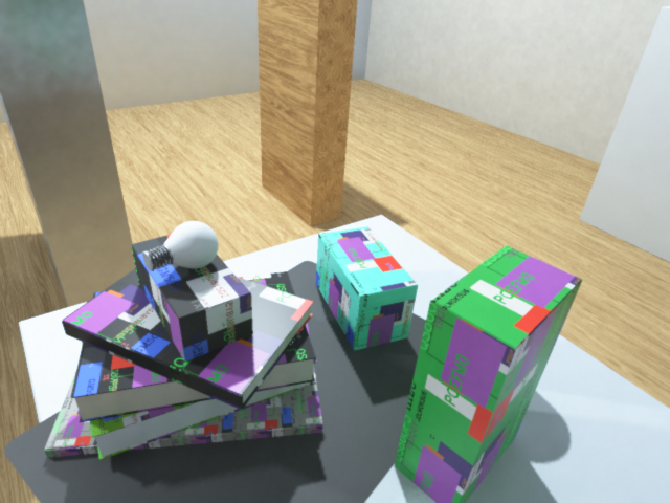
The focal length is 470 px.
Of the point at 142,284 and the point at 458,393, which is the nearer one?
the point at 458,393

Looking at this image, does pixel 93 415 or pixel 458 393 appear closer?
pixel 458 393

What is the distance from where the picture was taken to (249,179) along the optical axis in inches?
101.60

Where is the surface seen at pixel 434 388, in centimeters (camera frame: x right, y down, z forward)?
(6.8, 9.2, 32.0)

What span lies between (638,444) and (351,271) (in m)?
0.303

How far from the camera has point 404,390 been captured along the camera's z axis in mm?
457

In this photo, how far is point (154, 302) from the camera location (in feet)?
1.302

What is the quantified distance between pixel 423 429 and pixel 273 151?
6.800 feet

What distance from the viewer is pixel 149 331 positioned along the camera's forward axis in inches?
15.19

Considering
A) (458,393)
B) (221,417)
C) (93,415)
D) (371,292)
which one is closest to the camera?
(458,393)

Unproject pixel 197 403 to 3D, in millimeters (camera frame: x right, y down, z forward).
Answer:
(-113, 125, 388)

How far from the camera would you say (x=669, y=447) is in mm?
421

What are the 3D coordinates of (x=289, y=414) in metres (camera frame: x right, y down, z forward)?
(-0.040, 0.142, 0.414)

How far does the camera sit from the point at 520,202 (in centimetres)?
254.5

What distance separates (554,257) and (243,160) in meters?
1.756

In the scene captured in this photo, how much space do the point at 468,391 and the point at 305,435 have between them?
17.1cm

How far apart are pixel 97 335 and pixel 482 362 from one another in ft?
0.966

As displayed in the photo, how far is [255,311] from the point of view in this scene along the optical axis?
0.414 m

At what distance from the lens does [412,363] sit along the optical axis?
488mm

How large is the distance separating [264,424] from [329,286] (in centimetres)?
18.4

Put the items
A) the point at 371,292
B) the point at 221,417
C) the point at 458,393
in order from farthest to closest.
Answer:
the point at 371,292, the point at 221,417, the point at 458,393

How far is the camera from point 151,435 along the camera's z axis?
0.382m
